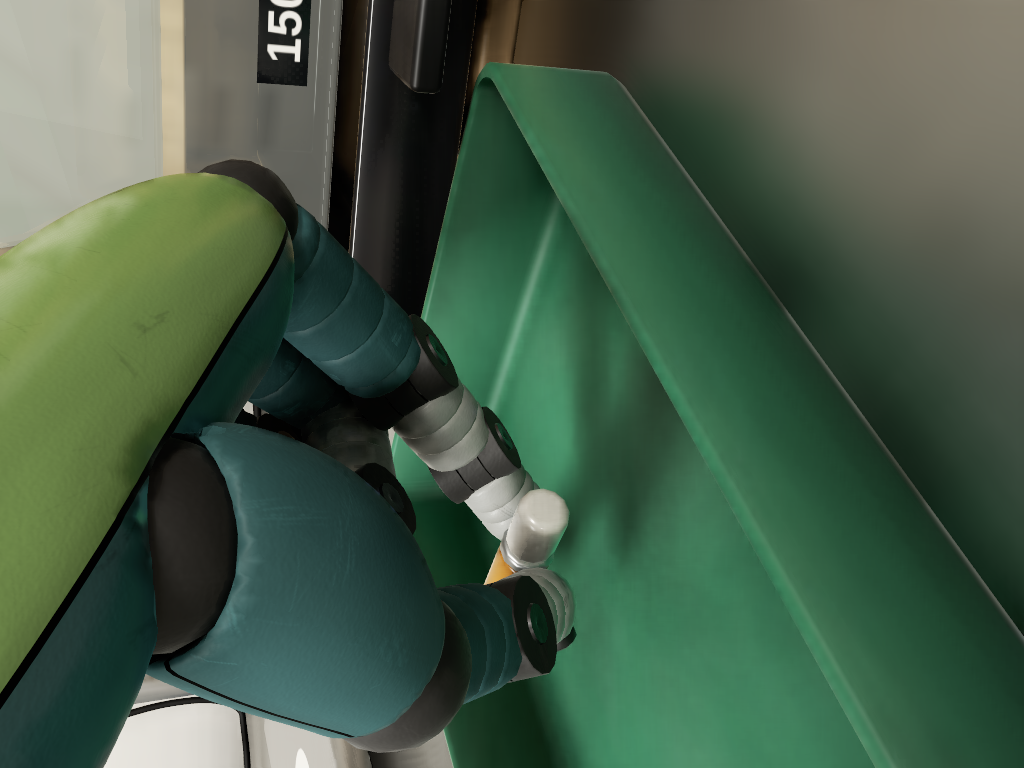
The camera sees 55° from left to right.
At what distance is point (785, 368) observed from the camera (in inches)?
5.56

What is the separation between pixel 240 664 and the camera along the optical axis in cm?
10.0

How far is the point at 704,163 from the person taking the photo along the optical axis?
176 mm

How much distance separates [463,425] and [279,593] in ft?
0.273

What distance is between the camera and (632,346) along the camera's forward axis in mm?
198

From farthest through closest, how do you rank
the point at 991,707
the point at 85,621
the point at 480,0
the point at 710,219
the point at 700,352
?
the point at 480,0 → the point at 710,219 → the point at 700,352 → the point at 991,707 → the point at 85,621

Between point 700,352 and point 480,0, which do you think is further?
point 480,0

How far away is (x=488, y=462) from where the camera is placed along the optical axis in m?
0.185

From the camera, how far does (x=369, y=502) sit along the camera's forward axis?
111 mm

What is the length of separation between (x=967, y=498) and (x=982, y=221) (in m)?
0.035

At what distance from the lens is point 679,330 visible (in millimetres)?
142

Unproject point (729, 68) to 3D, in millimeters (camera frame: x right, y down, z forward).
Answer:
(38, -54, 168)

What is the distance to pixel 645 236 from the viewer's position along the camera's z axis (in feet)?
0.518

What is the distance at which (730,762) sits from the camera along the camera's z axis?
17.1cm

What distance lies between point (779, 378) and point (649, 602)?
0.073 metres

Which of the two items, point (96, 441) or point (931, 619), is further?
point (931, 619)

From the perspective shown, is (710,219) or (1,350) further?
(710,219)

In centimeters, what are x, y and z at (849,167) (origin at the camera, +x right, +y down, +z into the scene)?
(4.9, -3.2, 14.2)

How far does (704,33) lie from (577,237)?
0.187 feet

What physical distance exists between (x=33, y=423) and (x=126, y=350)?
0.046 feet

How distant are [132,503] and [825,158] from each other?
11.0 cm

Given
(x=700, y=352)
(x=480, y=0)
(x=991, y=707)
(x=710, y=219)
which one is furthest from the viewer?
(x=480, y=0)

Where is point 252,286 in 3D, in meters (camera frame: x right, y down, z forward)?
(-0.031, -0.012, 0.117)
